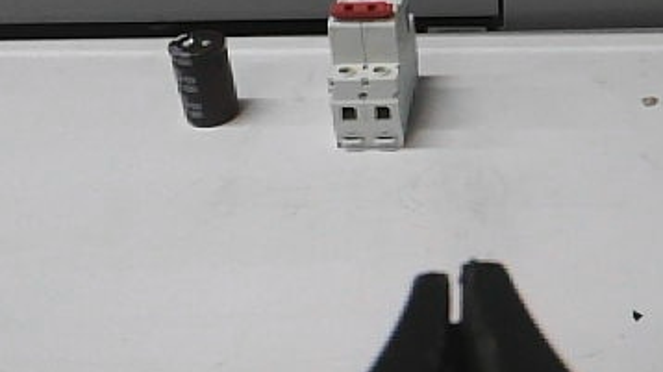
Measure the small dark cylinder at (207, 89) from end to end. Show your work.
Actual span ~ 5.2 cm
Opposite edges: (193, 31), (216, 125)
Span in pixels = sqrt((216 - 193)**2 + (125 - 31)**2) = 97 px
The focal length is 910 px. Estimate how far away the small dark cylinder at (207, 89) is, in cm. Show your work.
Depth = focal length * actual span / span in pixels = 910 * 5.2 / 97 = 48.8 cm
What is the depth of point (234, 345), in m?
0.36
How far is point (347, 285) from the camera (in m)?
0.38
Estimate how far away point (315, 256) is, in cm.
40.0
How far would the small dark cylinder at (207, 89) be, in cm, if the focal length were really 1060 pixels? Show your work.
Depth = focal length * actual span / span in pixels = 1060 * 5.2 / 97 = 56.8 cm
